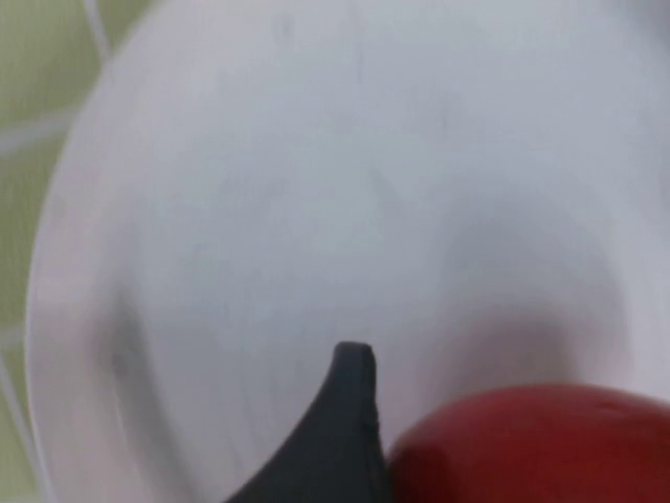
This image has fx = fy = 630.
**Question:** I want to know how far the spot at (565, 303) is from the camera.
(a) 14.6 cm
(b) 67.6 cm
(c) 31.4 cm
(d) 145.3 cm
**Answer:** (a)

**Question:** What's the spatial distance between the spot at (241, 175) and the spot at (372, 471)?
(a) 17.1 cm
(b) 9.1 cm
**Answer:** (b)

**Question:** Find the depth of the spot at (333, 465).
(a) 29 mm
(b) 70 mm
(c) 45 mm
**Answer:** (b)

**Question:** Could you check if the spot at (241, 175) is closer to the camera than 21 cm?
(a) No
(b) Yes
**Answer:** (b)

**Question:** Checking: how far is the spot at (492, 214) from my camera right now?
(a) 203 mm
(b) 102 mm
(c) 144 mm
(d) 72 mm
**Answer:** (c)

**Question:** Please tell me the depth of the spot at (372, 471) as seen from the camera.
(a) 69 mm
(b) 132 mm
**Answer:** (a)

